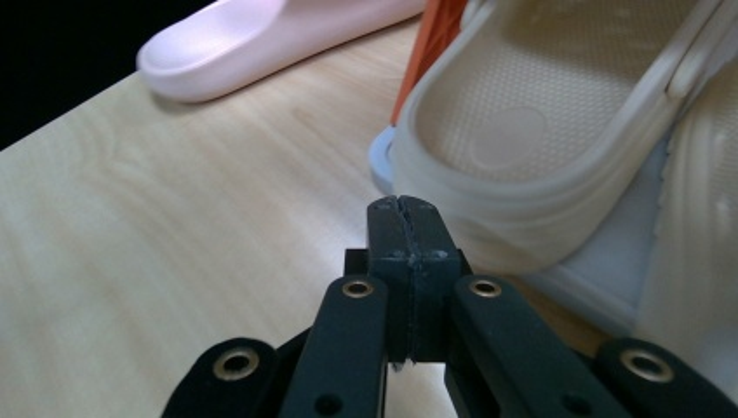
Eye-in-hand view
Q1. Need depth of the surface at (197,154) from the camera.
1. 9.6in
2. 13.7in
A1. 1. 9.6in

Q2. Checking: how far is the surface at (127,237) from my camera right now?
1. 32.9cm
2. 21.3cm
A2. 2. 21.3cm

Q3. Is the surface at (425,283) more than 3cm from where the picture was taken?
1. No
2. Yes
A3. 2. Yes

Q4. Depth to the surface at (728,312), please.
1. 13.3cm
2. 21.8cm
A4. 1. 13.3cm

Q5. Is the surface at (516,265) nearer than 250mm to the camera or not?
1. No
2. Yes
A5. 2. Yes

